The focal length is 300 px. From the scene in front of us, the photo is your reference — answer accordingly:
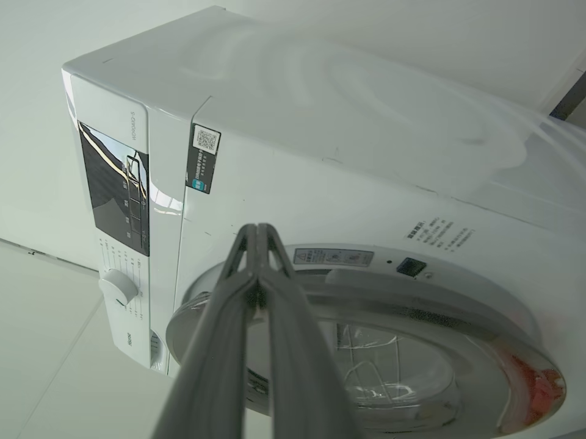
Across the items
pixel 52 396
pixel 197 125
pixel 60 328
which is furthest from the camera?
pixel 60 328

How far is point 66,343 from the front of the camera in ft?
3.846

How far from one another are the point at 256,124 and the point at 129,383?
1.318 m

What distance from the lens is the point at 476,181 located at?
30.6 cm

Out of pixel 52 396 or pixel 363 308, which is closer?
pixel 363 308

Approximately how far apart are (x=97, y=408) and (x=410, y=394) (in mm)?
1159

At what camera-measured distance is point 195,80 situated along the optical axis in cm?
31.3

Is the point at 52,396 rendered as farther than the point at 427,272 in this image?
Yes

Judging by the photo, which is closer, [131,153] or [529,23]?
[131,153]

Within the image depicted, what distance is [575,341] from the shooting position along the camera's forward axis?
0.370 m

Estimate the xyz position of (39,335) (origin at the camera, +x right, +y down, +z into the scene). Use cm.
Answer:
(-109.1, 50.3, 115.5)

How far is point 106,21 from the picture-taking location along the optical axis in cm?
70.0

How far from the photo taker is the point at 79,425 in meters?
0.988

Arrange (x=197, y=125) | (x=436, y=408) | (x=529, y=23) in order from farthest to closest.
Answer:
(x=529, y=23) → (x=436, y=408) → (x=197, y=125)

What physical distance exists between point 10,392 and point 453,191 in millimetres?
1534

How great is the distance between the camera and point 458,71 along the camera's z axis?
74.4cm

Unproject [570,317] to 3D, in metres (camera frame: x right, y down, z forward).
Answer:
(0.291, 0.104, 0.345)

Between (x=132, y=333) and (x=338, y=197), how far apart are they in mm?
467

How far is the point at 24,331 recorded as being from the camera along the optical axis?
1.140 metres

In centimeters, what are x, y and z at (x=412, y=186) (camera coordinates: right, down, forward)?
(10.0, -2.9, 27.0)

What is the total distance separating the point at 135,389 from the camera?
1138mm

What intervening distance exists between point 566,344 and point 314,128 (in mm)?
382

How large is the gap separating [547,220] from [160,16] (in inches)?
33.59
